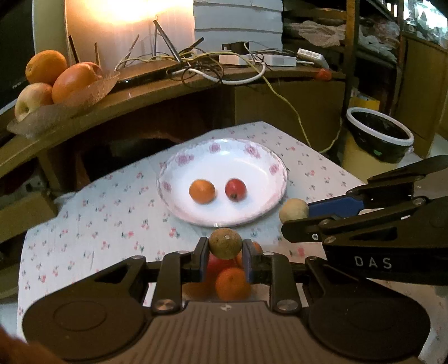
The red tomato at (235, 188) measures 2.9 centimetres across.
Between the plate at (217, 161) and the small orange fruit at (201, 190), the more distant from the lens is the plate.
distance from the red tomato at (235, 188) to the plate at (217, 161) is roughly 9.4 centimetres
The small orange fruit at (201, 190) has a width of 3.5 centimetres.
The scene depth at the cherry-print cloth is 28.1 centimetres.
